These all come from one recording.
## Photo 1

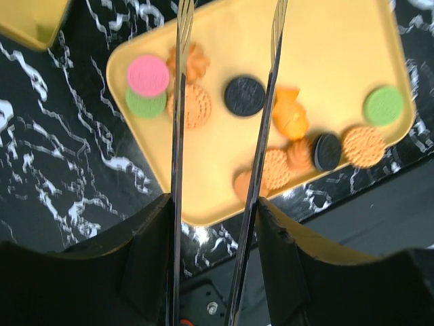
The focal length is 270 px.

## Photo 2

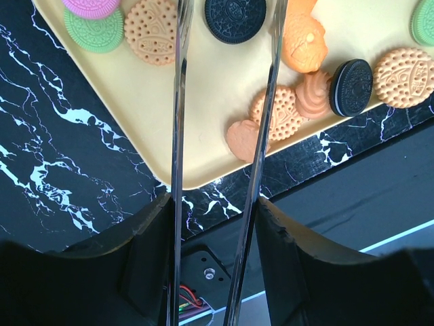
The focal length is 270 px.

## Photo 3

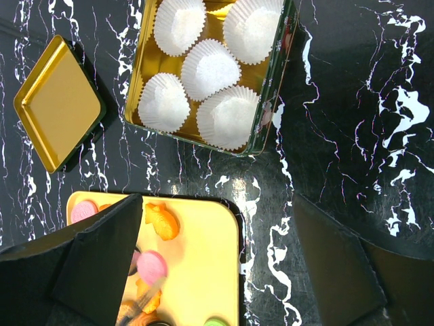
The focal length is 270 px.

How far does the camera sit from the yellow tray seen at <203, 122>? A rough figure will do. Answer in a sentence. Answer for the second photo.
That's 10 inches.
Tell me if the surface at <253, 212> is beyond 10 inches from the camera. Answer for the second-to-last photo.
No
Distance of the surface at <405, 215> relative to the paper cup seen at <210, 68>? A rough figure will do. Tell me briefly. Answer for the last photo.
roughly 10 inches
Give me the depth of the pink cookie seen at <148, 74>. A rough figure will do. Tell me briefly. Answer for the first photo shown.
Depth: 11 inches.
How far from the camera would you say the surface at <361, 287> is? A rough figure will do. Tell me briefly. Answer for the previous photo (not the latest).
Estimated at 2 inches.
